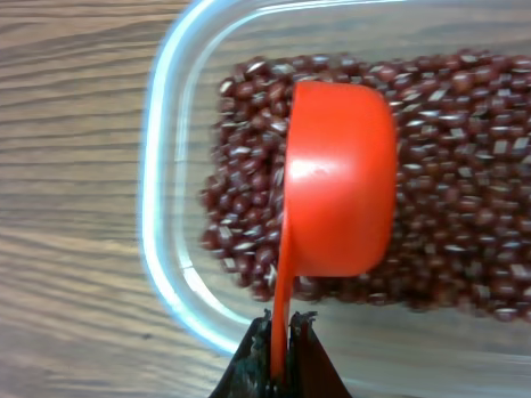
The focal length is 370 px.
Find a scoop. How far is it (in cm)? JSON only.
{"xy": [342, 149], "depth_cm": 9.2}
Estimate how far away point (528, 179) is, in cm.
12.5
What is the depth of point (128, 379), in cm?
18.9
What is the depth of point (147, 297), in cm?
18.8
